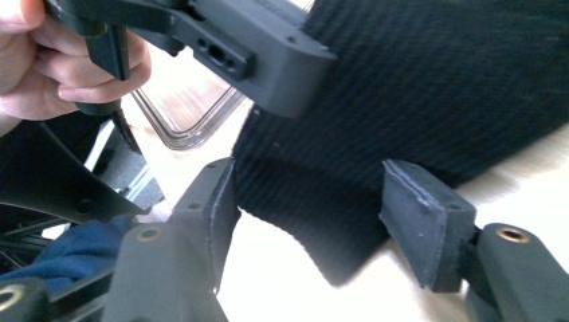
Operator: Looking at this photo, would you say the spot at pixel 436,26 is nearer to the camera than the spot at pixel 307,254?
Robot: yes
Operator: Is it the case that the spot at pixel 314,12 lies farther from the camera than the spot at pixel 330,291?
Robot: no
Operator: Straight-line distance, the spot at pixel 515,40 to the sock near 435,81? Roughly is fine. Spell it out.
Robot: twenty-eight millimetres
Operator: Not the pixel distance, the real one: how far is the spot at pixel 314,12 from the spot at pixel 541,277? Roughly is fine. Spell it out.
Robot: eighty-four millimetres
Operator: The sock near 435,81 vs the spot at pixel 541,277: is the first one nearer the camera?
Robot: no
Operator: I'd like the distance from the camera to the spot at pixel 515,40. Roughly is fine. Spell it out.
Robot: ninety-four millimetres
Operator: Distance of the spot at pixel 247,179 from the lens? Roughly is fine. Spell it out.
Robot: one hundred eighteen millimetres
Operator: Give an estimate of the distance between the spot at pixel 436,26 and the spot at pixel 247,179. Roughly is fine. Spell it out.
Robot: eighty-five millimetres
